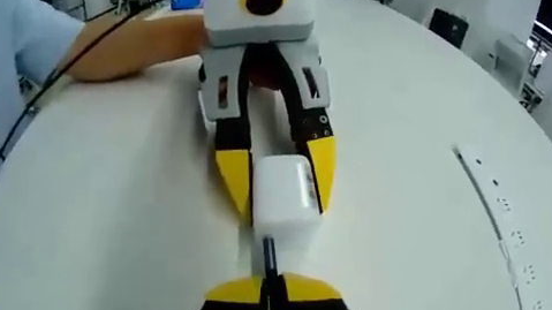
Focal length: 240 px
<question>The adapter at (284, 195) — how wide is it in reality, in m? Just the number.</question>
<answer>0.036</answer>
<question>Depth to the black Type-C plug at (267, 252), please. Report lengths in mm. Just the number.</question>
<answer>130</answer>
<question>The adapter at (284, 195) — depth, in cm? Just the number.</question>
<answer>13.6</answer>
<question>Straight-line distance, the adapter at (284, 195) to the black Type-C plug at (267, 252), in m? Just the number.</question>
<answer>0.034</answer>
